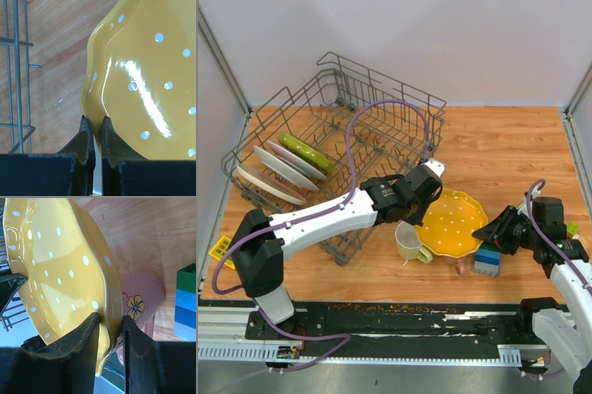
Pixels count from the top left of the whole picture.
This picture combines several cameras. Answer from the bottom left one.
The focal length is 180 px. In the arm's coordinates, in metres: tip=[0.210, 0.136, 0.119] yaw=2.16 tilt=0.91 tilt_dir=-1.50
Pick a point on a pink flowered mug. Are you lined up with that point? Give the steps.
Pink flowered mug: pixel (138, 300)
Going straight down, the gripper lands at: (131, 305)
Gap right in the image ≈ -0.006 m (as if seen from straight overhead; perspective puts the point's pixel right of the landing spot)
Gap up in the image ≈ -0.003 m
Image right, in the arm's axes = (cos(yaw), sin(yaw)) = (cos(2.16), sin(2.16)) = (-0.556, 0.831)
Image up, in the arm's axes = (-sin(yaw), cos(yaw)) = (-0.831, -0.556)
Move = gap right × image right + gap up × image up = -0.006 × (-0.556, 0.831) + (-0.003) × (-0.831, -0.556) = (0.006, -0.003) m
Goal = tip + move = (0.210, 0.136) + (0.006, -0.003) = (0.216, 0.133) m
Length of the move = √(0.006² + (-0.003)²) = 0.007 m
Lined up (within 0.02 m)? 0.007 < 0.02, so yes
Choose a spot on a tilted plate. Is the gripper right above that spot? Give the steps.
Tilted plate: pixel (56, 267)
Going straight down, the gripper lands at: (131, 305)
Gap right in the image ≈ -0.071 m
Gap up in the image ≈ 0.028 m
Image right, in the arm's axes = (cos(yaw), sin(yaw)) = (cos(2.16), sin(2.16)) = (-0.556, 0.831)
Image up, in the arm's axes = (-sin(yaw), cos(yaw)) = (-0.831, -0.556)
Move = gap right × image right + gap up × image up = -0.071 × (-0.556, 0.831) + 0.028 × (-0.831, -0.556) = (0.016, -0.075) m
Goal = tip + move = (0.210, 0.136) + (0.016, -0.075) = (0.226, 0.061) m
Length of the move = √(0.016² + (-0.075)²) = 0.077 m
Lined up (within 0.02 m)? 0.077 ≥ 0.02, so no
